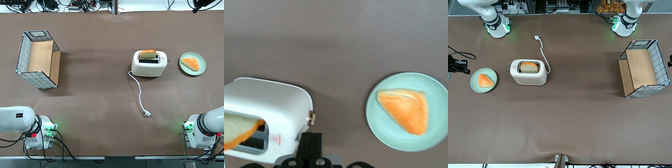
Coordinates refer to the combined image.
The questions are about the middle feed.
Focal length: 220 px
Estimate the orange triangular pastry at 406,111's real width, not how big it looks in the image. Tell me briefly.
roughly 3.7 inches
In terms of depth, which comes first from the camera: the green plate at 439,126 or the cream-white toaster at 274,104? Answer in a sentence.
The nearer one is the cream-white toaster.
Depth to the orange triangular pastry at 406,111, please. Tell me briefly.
Maybe 19.6 inches.
